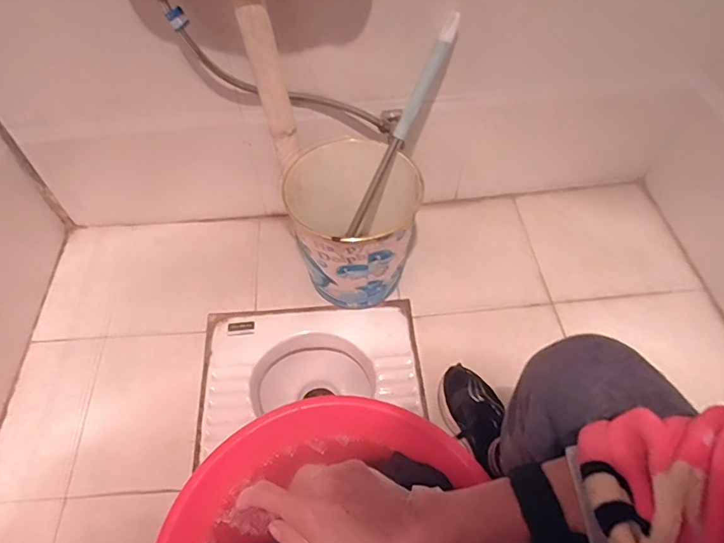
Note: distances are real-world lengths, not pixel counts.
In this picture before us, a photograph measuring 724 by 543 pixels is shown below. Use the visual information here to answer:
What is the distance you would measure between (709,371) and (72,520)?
114.2 cm

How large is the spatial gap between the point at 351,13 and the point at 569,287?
0.709m

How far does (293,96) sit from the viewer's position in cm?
94.6

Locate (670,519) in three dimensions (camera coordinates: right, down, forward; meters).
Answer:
(0.182, 0.147, 0.297)

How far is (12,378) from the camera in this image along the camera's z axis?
929 mm

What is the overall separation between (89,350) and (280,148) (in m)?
0.570

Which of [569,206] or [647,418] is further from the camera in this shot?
[569,206]

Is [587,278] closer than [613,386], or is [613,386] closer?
[613,386]

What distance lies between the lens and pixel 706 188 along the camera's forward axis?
3.501 feet

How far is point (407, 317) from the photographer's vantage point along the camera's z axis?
1.040 metres

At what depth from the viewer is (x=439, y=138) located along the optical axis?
3.696 feet

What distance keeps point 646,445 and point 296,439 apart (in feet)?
1.853

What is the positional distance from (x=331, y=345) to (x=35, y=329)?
2.080ft

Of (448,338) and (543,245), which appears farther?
(543,245)

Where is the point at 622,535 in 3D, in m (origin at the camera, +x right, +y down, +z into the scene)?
(0.158, 0.161, 0.306)

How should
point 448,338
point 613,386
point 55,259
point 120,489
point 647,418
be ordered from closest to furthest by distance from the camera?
point 647,418 → point 613,386 → point 120,489 → point 448,338 → point 55,259

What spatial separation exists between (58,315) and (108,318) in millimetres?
112

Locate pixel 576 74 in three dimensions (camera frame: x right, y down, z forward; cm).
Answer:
(44.5, -40.9, 103.5)

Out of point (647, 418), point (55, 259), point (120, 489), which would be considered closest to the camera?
point (647, 418)

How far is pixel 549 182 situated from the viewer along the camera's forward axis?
1.276 metres

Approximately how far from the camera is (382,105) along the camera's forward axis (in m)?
0.977

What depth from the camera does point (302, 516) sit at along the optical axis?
0.351 m

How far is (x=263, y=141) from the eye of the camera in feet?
3.326
